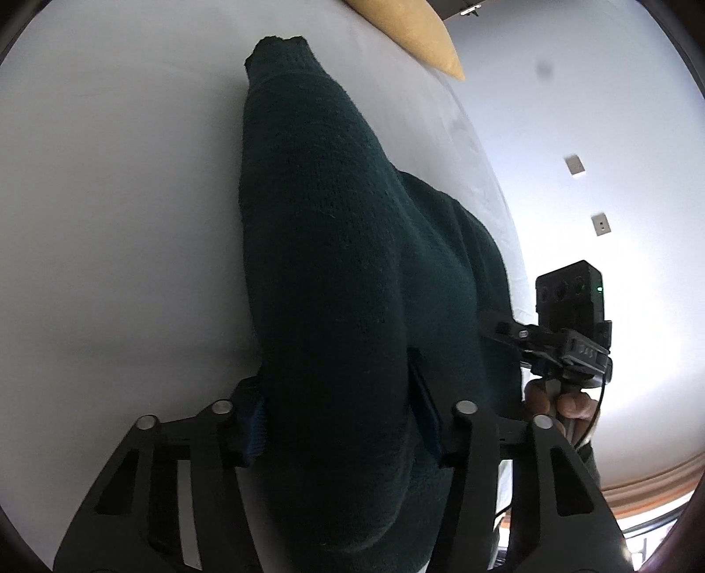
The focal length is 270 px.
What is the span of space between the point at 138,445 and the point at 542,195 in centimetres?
192.3

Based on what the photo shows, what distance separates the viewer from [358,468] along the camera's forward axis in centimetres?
8.1

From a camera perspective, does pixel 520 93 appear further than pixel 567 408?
Yes

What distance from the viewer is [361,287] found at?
0.296 ft

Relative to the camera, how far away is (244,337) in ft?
0.366

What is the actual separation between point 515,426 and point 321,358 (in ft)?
0.215

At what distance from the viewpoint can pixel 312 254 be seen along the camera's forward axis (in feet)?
0.289

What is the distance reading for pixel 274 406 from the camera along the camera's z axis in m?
0.086

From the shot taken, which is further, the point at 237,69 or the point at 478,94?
the point at 478,94

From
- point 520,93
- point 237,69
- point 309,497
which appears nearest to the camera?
point 309,497

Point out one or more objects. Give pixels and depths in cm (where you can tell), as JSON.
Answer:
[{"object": "white wall", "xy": [594, 132]}, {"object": "yellow pillow", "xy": [409, 26]}, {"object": "white bed sheet", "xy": [110, 198]}, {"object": "dark green knitted sweater", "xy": [334, 273], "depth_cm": 8.8}]

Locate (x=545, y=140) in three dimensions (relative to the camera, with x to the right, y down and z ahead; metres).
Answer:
(1.286, -0.963, 1.225)

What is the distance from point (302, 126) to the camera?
0.099 m

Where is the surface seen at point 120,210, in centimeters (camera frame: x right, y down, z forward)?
(-8.9, -3.1, 7.6)

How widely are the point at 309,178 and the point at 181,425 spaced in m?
0.093

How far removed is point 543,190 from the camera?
1312 millimetres

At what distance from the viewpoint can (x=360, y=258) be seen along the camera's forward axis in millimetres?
92

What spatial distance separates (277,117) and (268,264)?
0.222 feet
